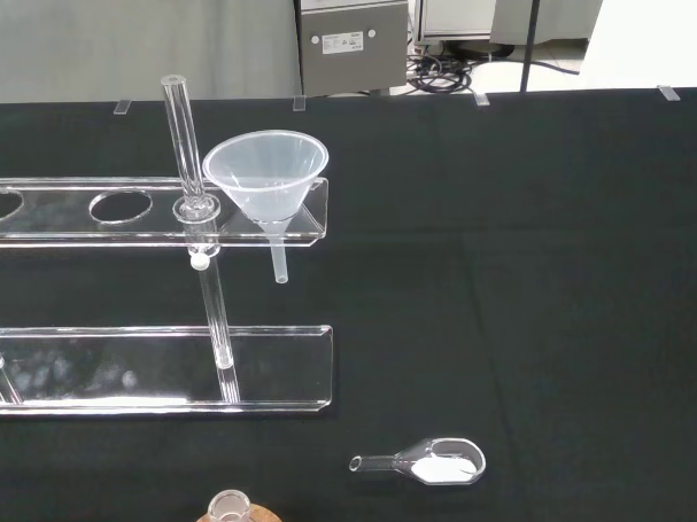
I'm trying to figure out if the flat base plate at <146, 368> or the point at <28, 24> is closer to the camera. Which? Return JSON.
Answer:
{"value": "flat base plate at <146, 368>"}
I'm trying to figure out if the point at <415, 103> or the point at <252, 203> is closer to the camera. Which? Return JSON.
Answer:
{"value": "point at <252, 203>"}
I'm trying to figure out if the point at <533, 497> or the point at <263, 33> is closer to the camera. Which? Return JSON.
Answer:
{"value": "point at <533, 497>"}
